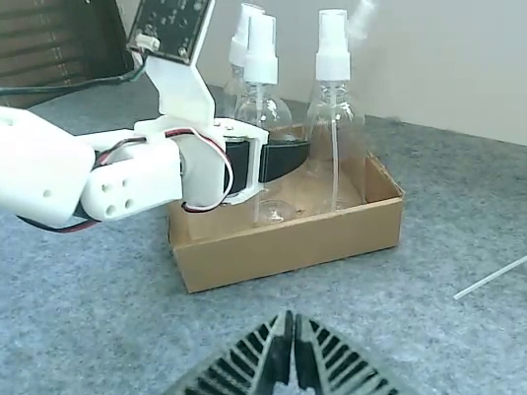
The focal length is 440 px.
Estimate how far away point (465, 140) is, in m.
0.450
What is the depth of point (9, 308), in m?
0.295
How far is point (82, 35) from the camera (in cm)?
64.2
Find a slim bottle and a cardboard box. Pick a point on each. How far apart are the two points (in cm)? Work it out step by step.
Slim bottle: at (234, 91), depth ~ 33.3 cm
Cardboard box: at (220, 248), depth ~ 27.6 cm
Difference across the image ~ 11.6 cm
Depth difference = 33.3 - 27.6 = 5.7 cm
Total distance = sqrt(difference across the image**2 + depth difference**2) = sqrt(11.6**2 + 5.7**2) = 12.9 cm
